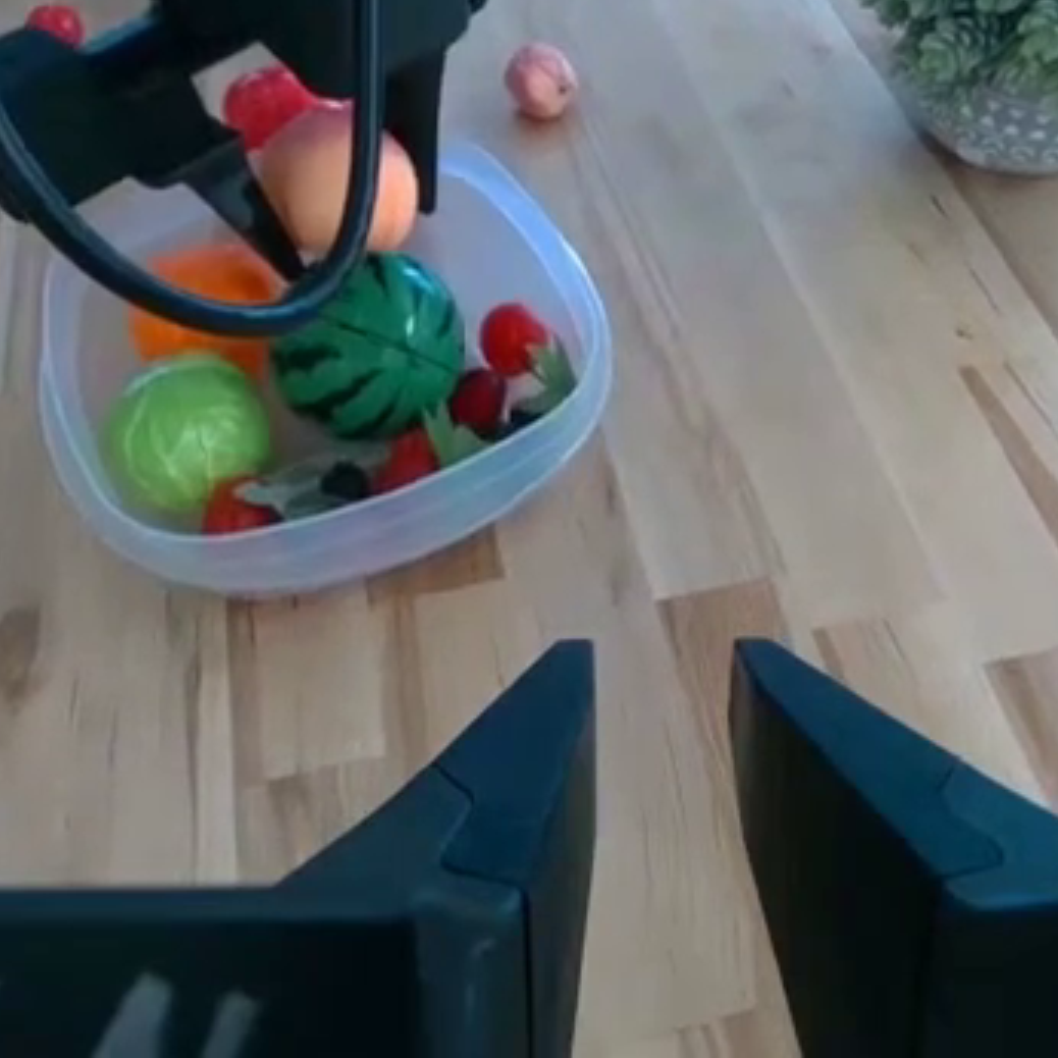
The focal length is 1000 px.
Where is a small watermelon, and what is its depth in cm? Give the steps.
Pixel: (368, 365)
Endpoints: (309, 418), (445, 290)
Size in pixels = √((445 - 309)² + (418 - 290)²) = 187 px
Physical size ≈ 5.7 cm
Depth = focal length · physical size / size in pixels = 1000 · 5.7 / 187 = 30.5 cm
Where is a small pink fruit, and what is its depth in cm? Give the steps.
Pixel: (539, 77)
Endpoints: (525, 47), (559, 115)
Size in pixels = √((559 - 525)² + (115 - 47)²) = 76 px
Physical size ≈ 3.3 cm
Depth = focal length · physical size / size in pixels = 1000 · 3.3 / 76 = 43.4 cm
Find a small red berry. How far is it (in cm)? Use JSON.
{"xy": [512, 328], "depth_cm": 31.9}
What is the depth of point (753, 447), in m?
0.350
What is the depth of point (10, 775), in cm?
28.2
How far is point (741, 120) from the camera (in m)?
0.459
